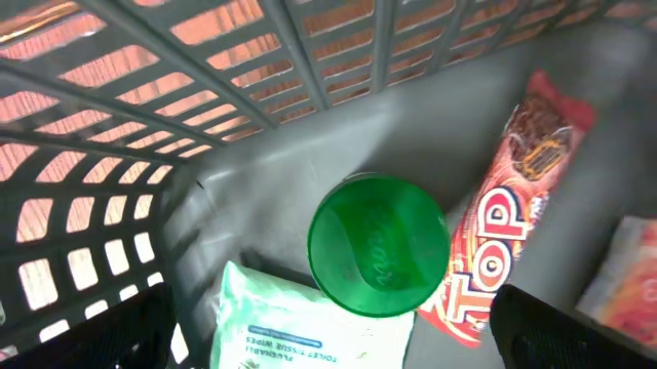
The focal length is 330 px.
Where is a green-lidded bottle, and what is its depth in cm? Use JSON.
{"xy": [379, 245], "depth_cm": 15.1}
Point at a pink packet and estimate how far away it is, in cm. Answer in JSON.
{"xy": [628, 277], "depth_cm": 20.2}
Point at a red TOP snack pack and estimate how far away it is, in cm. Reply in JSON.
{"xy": [503, 226], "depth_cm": 21.0}
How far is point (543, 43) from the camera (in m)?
0.218
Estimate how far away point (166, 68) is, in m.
0.110
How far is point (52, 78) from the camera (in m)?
0.095
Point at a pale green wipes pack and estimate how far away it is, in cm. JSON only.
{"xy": [298, 333], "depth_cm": 21.8}
